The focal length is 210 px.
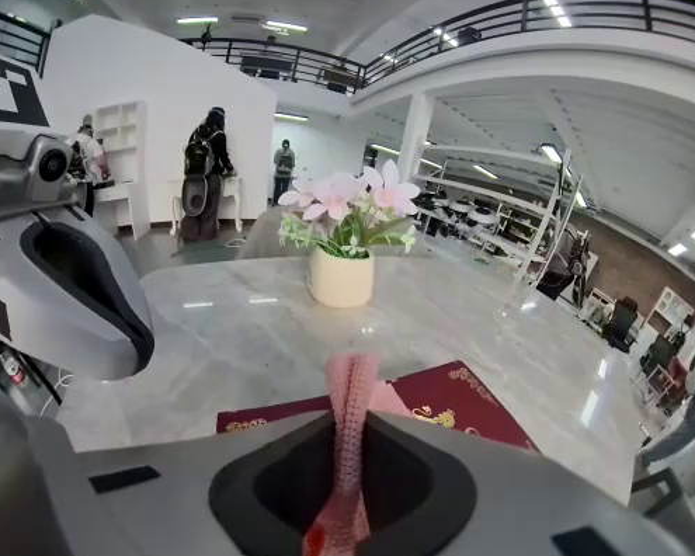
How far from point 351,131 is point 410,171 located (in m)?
2.671

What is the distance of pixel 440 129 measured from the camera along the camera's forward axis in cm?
380.3

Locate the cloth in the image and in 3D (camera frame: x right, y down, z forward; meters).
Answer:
[351,399], at (0.002, 0.057, 0.089)

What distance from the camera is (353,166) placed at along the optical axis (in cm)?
500.9

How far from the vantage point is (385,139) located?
473.4 centimetres

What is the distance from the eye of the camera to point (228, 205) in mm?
2981

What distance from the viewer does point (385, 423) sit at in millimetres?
79

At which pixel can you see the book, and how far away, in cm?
(465, 402), 14.6 cm

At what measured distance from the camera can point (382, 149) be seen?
15.808ft

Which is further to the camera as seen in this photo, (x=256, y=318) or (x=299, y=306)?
(x=299, y=306)

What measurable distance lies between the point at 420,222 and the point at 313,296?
11.502 feet

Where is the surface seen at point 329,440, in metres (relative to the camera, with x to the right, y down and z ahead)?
(-0.008, 0.071, 0.077)

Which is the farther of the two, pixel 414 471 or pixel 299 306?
pixel 299 306

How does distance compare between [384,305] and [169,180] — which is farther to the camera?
[169,180]

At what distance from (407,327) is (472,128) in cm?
467.1

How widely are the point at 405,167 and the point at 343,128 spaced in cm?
265.2

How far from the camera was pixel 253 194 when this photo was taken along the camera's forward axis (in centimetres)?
311.4

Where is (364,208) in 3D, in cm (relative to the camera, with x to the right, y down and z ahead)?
(1.9, -7.9, 23.8)

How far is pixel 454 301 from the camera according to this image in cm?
41.9
